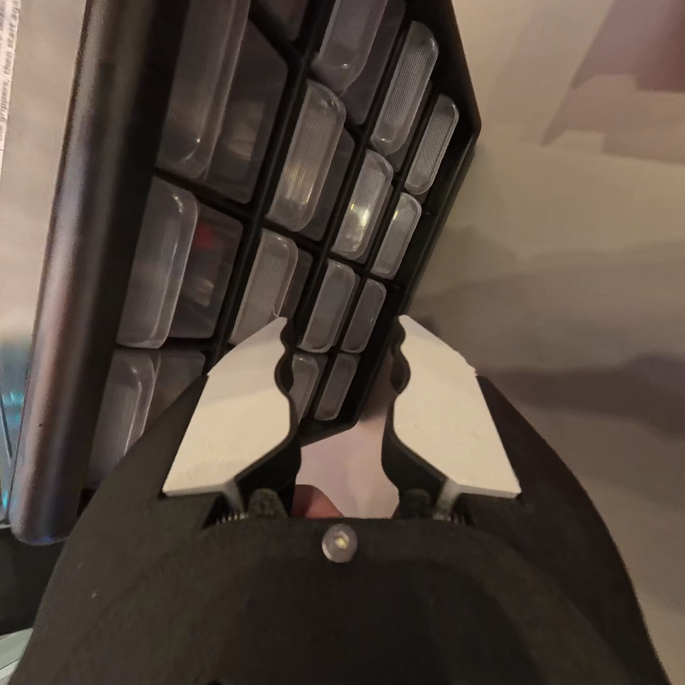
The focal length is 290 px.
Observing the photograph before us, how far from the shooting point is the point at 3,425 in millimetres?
109

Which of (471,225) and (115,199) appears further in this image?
(471,225)

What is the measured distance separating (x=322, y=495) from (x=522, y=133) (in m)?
0.267

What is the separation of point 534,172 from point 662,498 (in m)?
0.212

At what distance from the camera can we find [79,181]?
73mm

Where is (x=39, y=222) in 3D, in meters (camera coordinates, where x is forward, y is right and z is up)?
(0.097, -0.103, 0.041)

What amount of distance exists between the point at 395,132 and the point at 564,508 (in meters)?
0.172

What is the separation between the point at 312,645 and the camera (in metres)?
0.039

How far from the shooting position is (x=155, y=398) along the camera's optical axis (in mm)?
120

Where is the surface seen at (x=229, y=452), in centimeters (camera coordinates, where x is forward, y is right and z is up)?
(6.8, -2.7, -2.6)

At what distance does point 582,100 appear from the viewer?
0.186m

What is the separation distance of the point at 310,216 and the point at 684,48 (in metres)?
0.235

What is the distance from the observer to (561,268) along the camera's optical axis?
0.189 m

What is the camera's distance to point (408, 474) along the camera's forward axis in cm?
6.9

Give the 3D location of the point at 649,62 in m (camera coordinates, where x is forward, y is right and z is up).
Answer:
(0.169, 0.180, 0.165)

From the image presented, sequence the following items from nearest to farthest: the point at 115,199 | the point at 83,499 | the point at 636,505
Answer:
the point at 115,199, the point at 83,499, the point at 636,505

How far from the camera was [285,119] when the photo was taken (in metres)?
0.113

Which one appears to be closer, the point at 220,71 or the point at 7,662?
the point at 220,71

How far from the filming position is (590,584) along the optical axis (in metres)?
0.047

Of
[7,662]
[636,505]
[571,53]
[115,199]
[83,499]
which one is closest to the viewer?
[115,199]

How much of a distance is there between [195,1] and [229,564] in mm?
132

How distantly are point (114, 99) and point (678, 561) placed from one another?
1.005 ft

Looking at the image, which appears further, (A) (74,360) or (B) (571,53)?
(B) (571,53)
